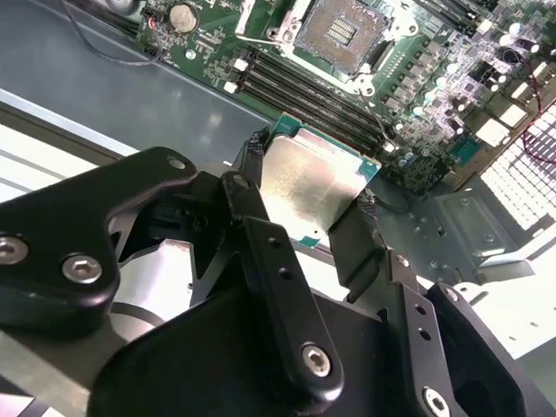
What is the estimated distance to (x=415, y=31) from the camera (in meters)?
0.274

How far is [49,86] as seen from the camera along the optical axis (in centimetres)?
20.1

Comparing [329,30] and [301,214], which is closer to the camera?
[301,214]

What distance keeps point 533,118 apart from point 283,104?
203 mm

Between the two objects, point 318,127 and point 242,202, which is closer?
point 242,202

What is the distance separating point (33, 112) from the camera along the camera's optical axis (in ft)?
0.556

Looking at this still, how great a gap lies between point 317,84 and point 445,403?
27.3 centimetres

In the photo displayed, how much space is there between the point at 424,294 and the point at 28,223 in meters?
0.109

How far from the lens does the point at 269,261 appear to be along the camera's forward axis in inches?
3.16

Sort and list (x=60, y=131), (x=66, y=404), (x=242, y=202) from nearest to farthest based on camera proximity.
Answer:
(x=66, y=404) < (x=242, y=202) < (x=60, y=131)

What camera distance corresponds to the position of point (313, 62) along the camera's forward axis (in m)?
0.291

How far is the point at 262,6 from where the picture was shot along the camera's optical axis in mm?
270

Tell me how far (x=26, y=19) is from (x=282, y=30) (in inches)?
7.10

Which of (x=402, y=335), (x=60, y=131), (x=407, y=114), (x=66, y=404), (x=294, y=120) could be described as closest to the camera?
(x=66, y=404)

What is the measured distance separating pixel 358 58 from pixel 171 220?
24.1 cm

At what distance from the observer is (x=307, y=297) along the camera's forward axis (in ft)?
0.249

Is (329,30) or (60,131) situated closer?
(60,131)

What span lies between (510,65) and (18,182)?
50.3 centimetres

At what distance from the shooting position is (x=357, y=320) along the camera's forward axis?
0.089 metres

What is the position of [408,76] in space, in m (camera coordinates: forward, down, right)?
(0.291, -0.109, 0.108)

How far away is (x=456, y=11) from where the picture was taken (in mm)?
264

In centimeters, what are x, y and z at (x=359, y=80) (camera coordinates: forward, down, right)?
(29.5, -10.7, 6.8)

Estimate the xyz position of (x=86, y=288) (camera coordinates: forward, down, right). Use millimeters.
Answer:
(59, 13, -32)
